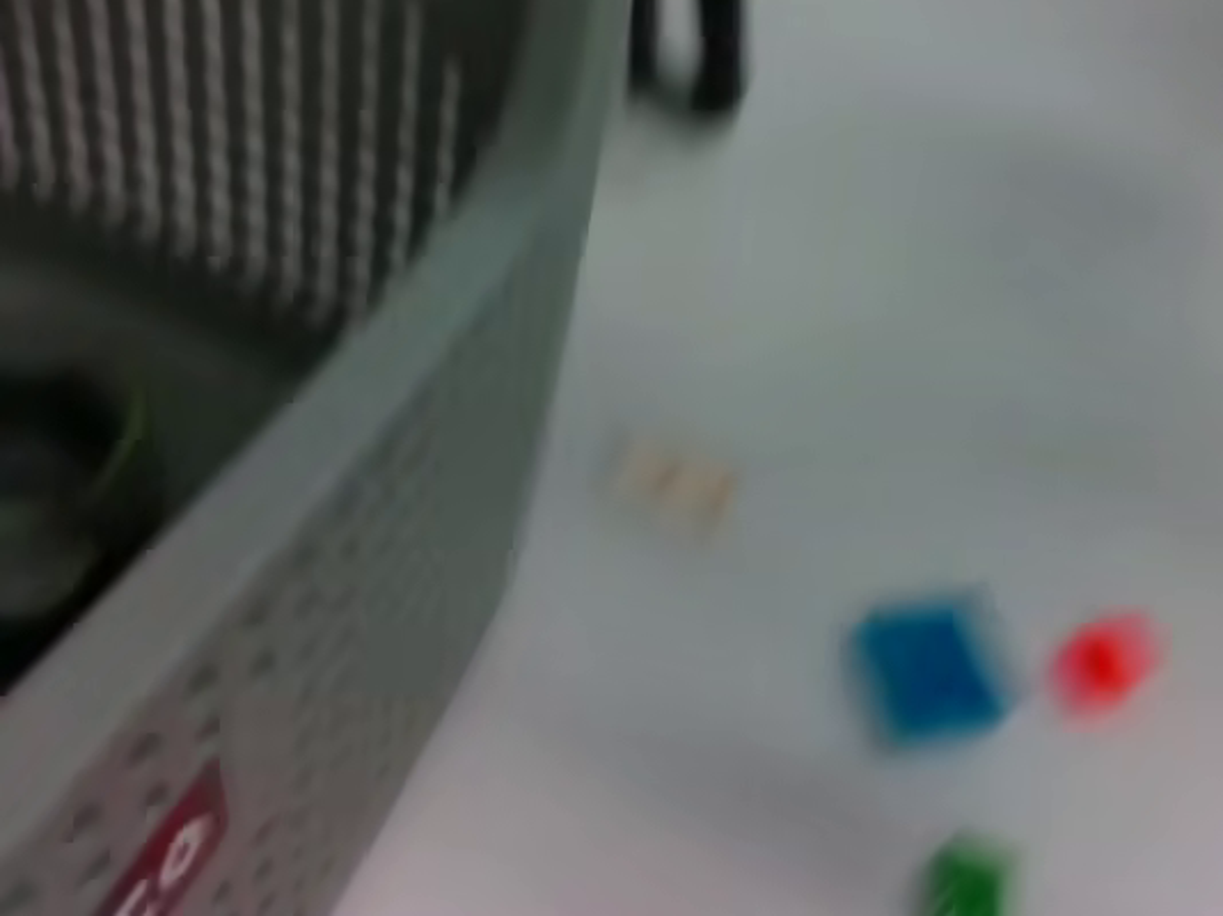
Query: Which has more distance from the camera: the green block at x=967, y=882 or the small red block at x=1100, y=662? Return JSON.
Result: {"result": "small red block"}
Query: So how far is the blue block at x=928, y=672 from the small red block at x=1100, y=662 (cm)? Return JSON.
Result: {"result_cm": 5.1}
Query: Where along the depth axis is the cream block at x=676, y=482, counting from the camera (cm)? Return JSON.
Result: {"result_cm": 38.5}
